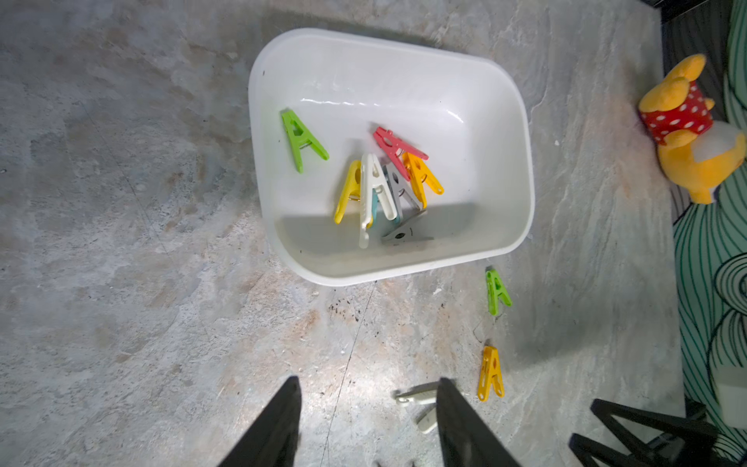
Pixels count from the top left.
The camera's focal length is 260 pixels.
range to the white storage box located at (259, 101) from gripper tips (inches)	6.6
